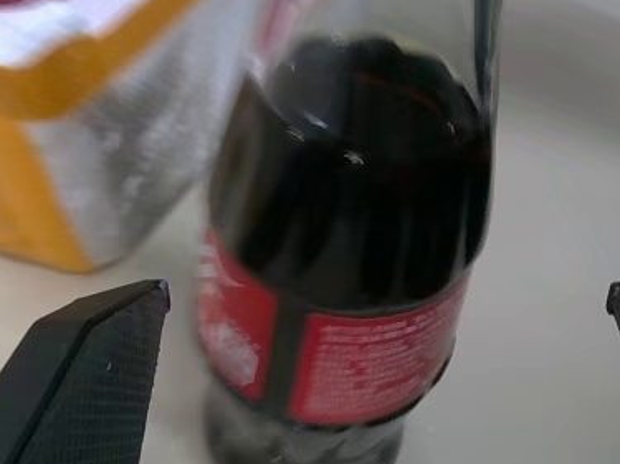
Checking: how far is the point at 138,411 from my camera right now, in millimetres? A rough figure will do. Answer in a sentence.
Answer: Measured from the camera, the point at 138,411 is 89 millimetres away.
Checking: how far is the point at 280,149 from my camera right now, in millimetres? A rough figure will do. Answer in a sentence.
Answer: Measured from the camera, the point at 280,149 is 103 millimetres away.
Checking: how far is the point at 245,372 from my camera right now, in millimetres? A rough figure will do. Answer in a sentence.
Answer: Measured from the camera, the point at 245,372 is 131 millimetres away.
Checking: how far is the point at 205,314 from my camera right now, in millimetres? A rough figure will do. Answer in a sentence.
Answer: Measured from the camera, the point at 205,314 is 134 millimetres away.
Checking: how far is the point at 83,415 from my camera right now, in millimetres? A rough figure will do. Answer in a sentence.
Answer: Measured from the camera, the point at 83,415 is 71 millimetres away.
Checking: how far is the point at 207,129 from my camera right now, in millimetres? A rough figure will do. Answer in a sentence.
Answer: Measured from the camera, the point at 207,129 is 242 millimetres away.
